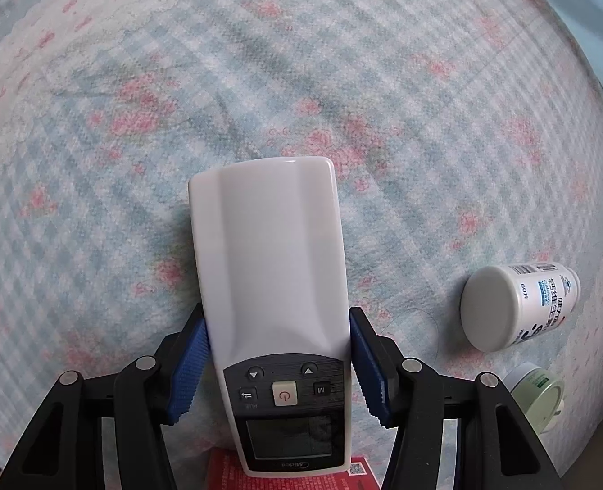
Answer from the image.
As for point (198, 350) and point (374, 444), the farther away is point (374, 444).
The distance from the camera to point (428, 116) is 14 centimetres.
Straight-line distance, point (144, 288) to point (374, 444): 17 centimetres.
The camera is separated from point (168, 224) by 12 centimetres.
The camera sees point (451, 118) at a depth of 14 centimetres.
